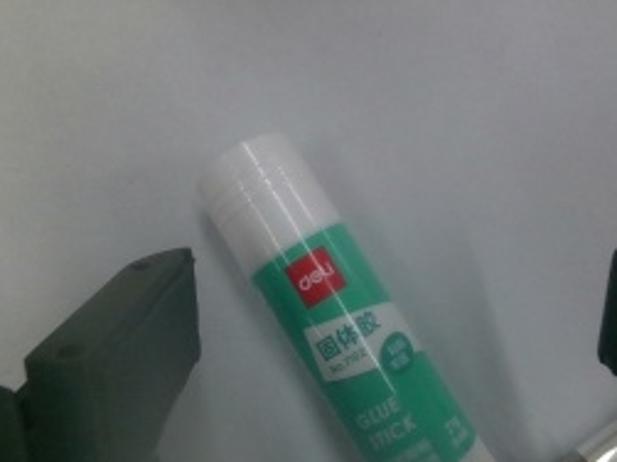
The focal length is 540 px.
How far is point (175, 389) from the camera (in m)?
0.088
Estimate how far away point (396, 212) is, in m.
0.143
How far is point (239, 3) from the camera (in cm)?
14.9
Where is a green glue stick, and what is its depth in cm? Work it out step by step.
Location: (269, 207)
Endpoints: (311, 371), (400, 314)
Apparent size = √((400 − 311)² + (371 − 314)²) = 106 px
Physical size ≈ 2.3 cm
Distance from the camera = focal length × physical size ÷ apparent size = 540 × 2.3 ÷ 106 = 11.7 cm
